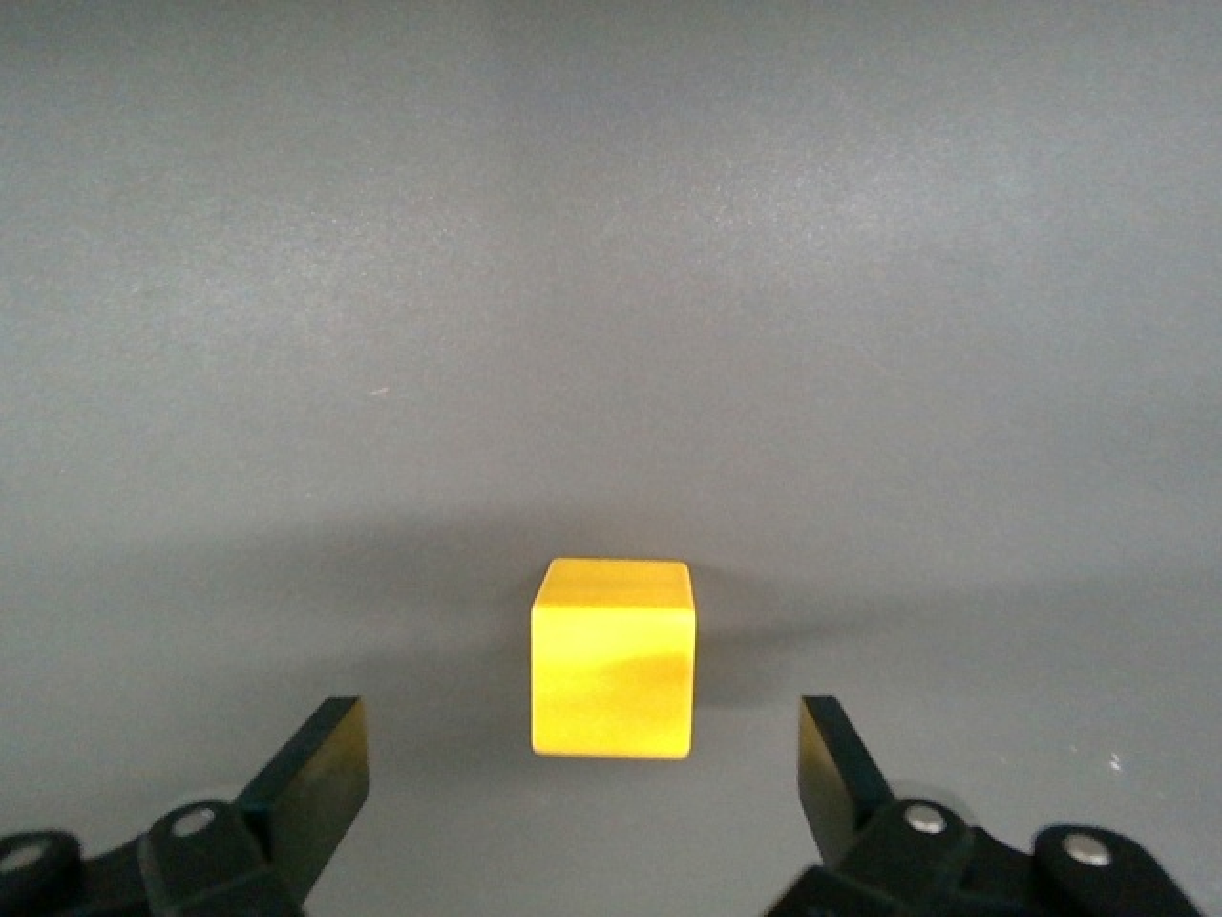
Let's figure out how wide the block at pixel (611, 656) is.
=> about 5.0 cm
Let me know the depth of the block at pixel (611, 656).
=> about 22.3 cm
